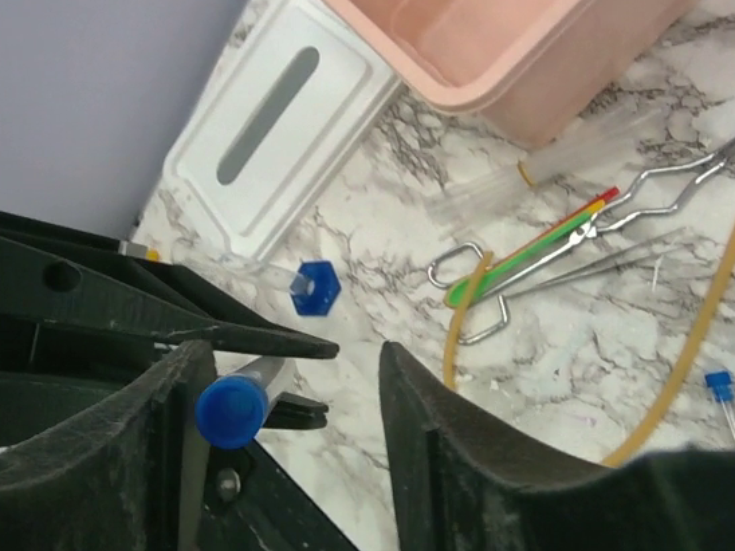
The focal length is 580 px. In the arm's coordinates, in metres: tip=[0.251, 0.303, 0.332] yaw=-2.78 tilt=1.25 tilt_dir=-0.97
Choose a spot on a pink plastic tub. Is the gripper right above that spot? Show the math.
Pink plastic tub: at (491, 20)
Spot straight below the gripper: (585, 415)
Offset right in the picture ≈ -0.024 m
Offset up in the picture ≈ 0.322 m
Picture right, in the arm's axes = (cos(yaw), sin(yaw)) = (cos(-2.78), sin(-2.78)) = (-0.935, -0.354)
Picture up, in the arm's axes = (-sin(yaw), cos(yaw)) = (0.354, -0.935)
Move = offset right * picture right + offset up * picture up = -0.024 * (-0.935, -0.354) + 0.322 * (0.354, -0.935) = (0.136, -0.293) m
New position = tip + move = (0.251, 0.303) + (0.136, -0.293) = (0.387, 0.010) m
Distance to move = sqrt(0.136^2 + (-0.293)^2) = 0.323 m
Lined up (within 0.02 m)? 0.323 >= 0.02, so no
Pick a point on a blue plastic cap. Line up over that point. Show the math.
Blue plastic cap: at (314, 302)
Spot straight below the gripper: (585, 415)
Offset right in the picture ≈ -0.219 m
Offset up in the picture ≈ 0.114 m
Picture right, in the arm's axes = (cos(yaw), sin(yaw)) = (cos(-2.78), sin(-2.78)) = (-0.935, -0.354)
Picture up, in the arm's axes = (-sin(yaw), cos(yaw)) = (0.354, -0.935)
Move = offset right * picture right + offset up * picture up = -0.219 * (-0.935, -0.354) + 0.114 * (0.354, -0.935) = (0.245, -0.029) m
New position = tip + move = (0.251, 0.303) + (0.245, -0.029) = (0.496, 0.274) m
Distance to move = sqrt(0.245^2 + (-0.029)^2) = 0.247 m
Lined up before moving (within 0.02 m)? 0.247 >= 0.02, so no
